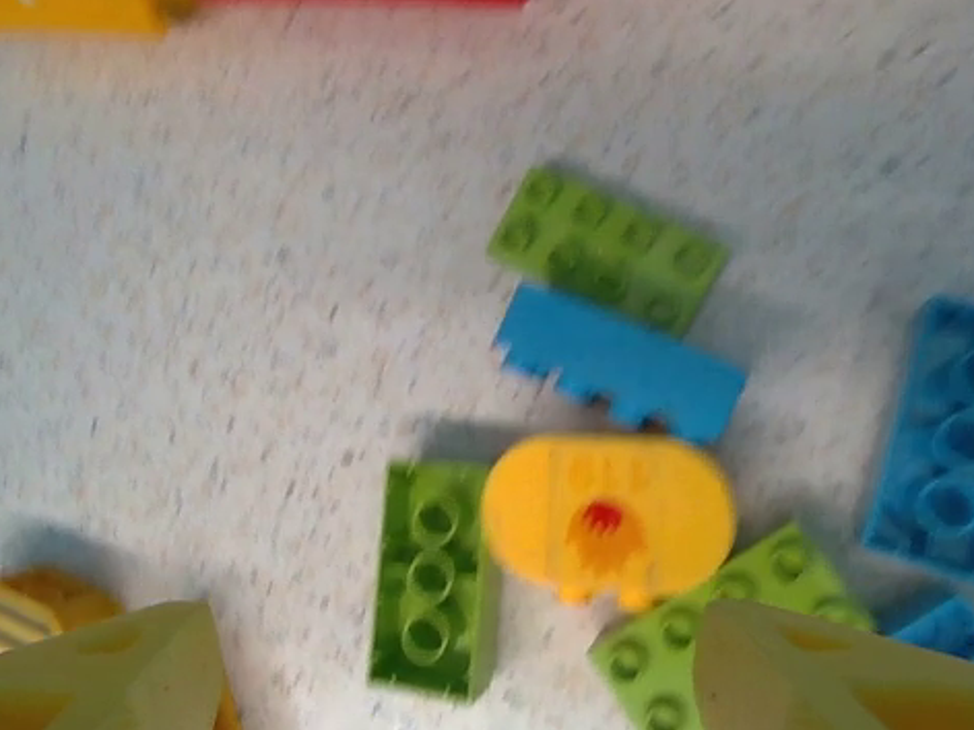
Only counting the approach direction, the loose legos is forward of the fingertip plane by 154 mm.
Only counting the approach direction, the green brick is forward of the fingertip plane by 108 mm.
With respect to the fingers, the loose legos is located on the right.
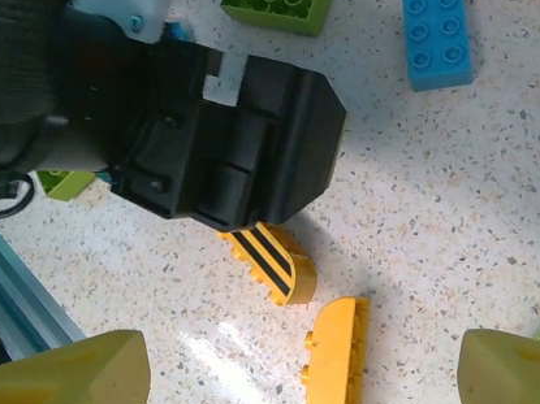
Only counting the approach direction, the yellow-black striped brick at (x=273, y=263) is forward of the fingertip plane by 140 mm.
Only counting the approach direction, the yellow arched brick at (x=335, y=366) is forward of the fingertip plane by 100 mm.
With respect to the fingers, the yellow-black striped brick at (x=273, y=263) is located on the left.
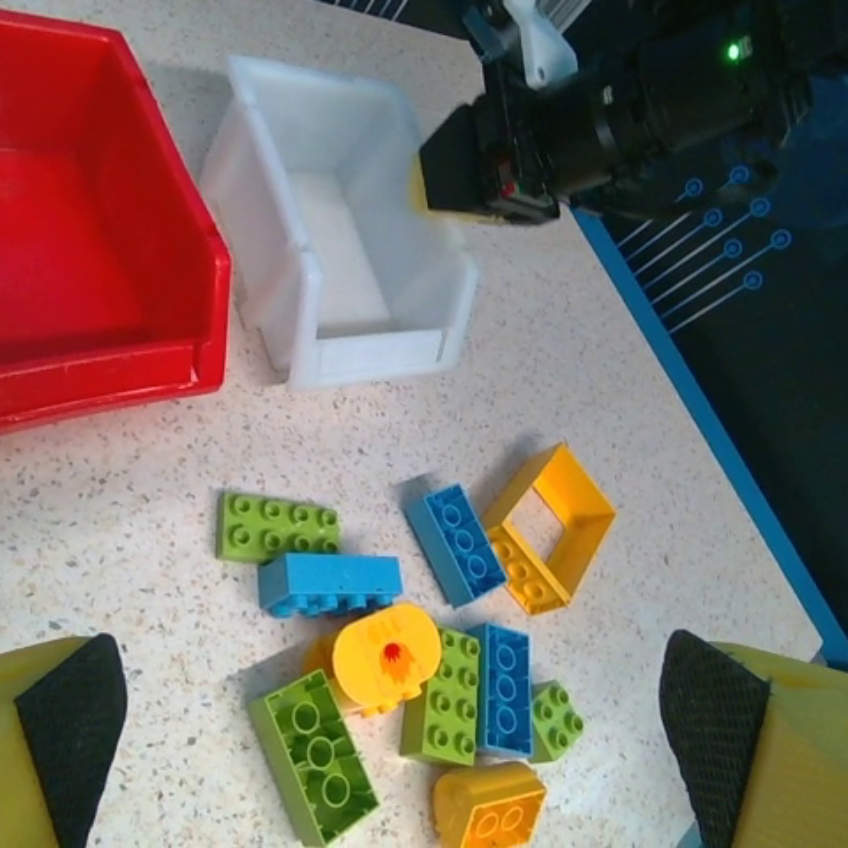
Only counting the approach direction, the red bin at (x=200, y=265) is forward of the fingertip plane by 246 mm.
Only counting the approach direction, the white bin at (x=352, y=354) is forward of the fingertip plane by 294 mm.
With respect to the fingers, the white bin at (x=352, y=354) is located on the left.
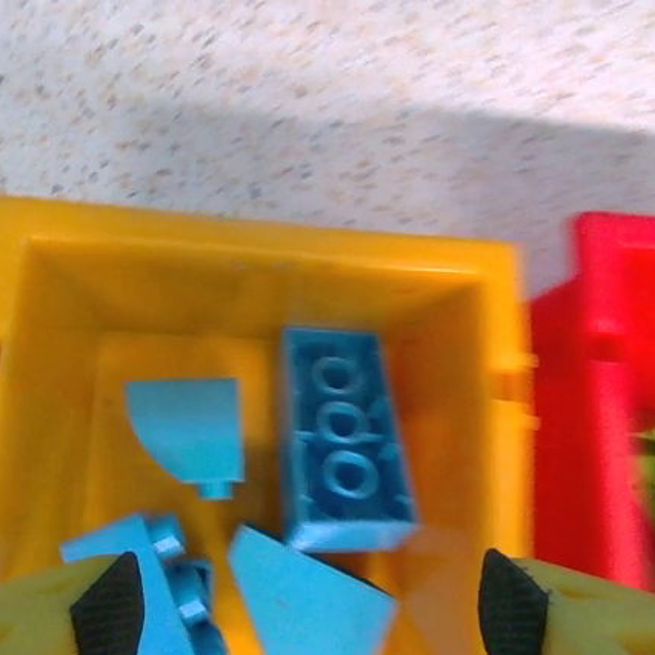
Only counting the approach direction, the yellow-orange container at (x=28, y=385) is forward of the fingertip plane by 46 mm.
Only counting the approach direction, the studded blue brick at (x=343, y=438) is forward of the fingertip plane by 73 mm.
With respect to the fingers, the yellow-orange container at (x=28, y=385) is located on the left.
